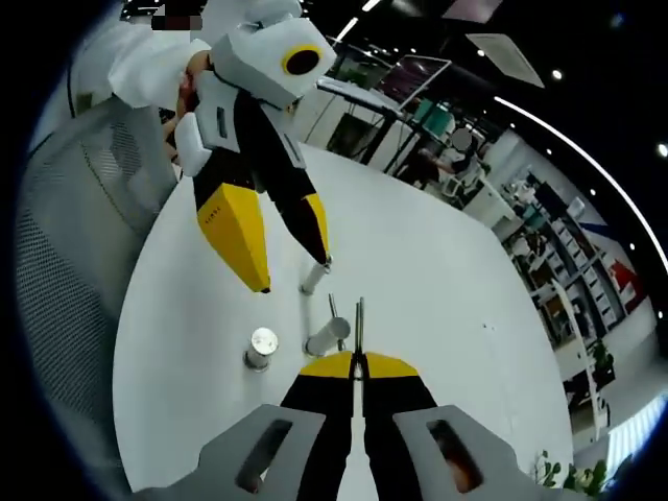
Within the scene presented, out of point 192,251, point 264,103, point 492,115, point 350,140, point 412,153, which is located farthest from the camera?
point 492,115

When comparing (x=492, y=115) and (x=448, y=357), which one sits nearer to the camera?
(x=448, y=357)

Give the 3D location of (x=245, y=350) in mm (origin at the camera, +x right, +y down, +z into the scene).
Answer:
(-95, 89, 180)

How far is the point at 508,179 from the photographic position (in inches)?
154.31

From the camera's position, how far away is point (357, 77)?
2566 mm

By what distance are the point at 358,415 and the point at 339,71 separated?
484.7cm

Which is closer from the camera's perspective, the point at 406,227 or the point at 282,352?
the point at 282,352

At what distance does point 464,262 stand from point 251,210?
0.557 m

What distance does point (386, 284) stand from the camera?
1.078ft

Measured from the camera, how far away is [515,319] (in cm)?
49.5

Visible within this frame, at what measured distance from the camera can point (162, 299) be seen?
16.1cm

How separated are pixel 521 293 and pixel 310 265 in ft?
2.687

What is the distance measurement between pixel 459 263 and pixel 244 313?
1.598ft

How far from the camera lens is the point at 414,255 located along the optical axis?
417mm

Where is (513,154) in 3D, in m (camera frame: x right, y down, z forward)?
(3.975, -2.421, 3.813)

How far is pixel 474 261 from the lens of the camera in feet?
1.842

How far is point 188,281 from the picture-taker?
7.43 inches
